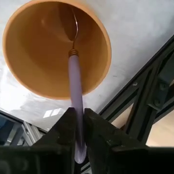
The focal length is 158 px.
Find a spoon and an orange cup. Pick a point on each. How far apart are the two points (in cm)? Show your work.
Spoon: at (74, 92), depth ≈ 10.3 cm
Orange cup: at (32, 53), depth ≈ 14.6 cm
Offset across the image ≈ 5.1 cm
Depth offset = 14.6 − 10.3 = 4.3 cm
Distance = √(offset across the image² + depth offset²) = √(5.1² + 4.3²) = 6.7 cm
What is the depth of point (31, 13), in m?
0.13
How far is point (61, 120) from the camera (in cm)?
8.4
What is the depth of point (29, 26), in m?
0.14
